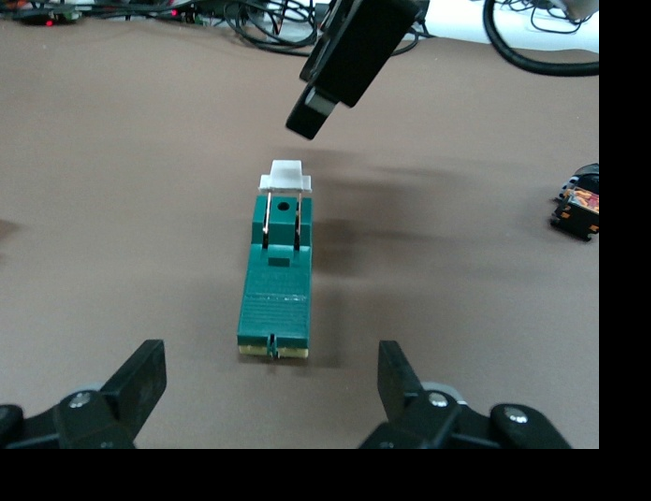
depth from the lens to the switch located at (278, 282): 23.8 cm
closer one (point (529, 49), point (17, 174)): point (17, 174)
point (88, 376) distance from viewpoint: 22.3 cm
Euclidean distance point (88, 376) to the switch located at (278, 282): 13.1 cm
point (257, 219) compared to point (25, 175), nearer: point (257, 219)
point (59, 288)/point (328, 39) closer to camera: point (328, 39)
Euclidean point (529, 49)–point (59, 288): 70.4 cm
